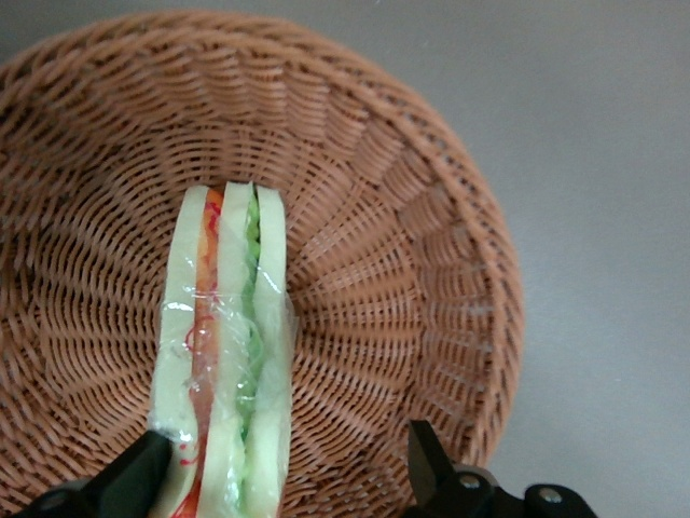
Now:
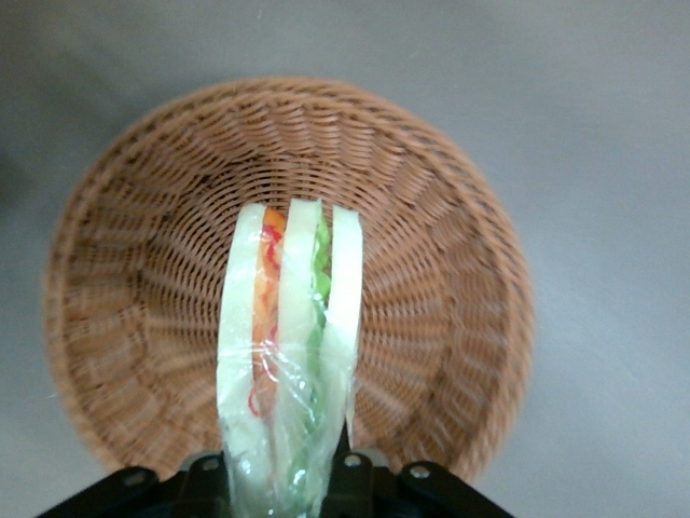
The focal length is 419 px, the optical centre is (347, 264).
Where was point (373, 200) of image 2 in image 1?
[330, 179]
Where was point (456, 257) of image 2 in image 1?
[430, 248]
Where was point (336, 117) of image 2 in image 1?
[282, 68]
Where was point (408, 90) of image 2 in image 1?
[370, 45]
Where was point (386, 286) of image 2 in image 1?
[346, 283]
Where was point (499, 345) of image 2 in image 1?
[481, 352]
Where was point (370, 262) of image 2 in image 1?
[326, 255]
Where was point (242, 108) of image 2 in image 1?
[154, 51]
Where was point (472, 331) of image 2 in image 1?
[447, 335]
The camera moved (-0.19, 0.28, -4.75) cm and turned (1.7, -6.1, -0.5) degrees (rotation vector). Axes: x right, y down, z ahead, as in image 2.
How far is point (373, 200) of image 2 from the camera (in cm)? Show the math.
In image 1: (330, 179)
Lens distortion: small
Without the rotation = (330, 179) rotated by (-1.7, 6.1, 0.5) degrees = (375, 192)
Disparity in y = 192 − 200 = -8 px, too small to triangulate
Estimated depth ≈ 27.0 cm
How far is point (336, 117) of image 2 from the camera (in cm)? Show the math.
In image 1: (282, 68)
Lens distortion: small
Without the rotation = (282, 68) rotated by (-1.7, 6.1, 0.5) degrees = (329, 85)
Disparity in y = 85 − 117 = -32 px
Pixels from centre = 85 − 264 = -179 px
Depth = (focal length × move down − pixels from centre × move ahead) ÷ disparity = (419 × 0.28 − (-179) × (-4.75)) ÷ (-32) = (117.32 − 850.25) ÷ (-32) = -732.93 ÷ (-32) = 22.9 cm
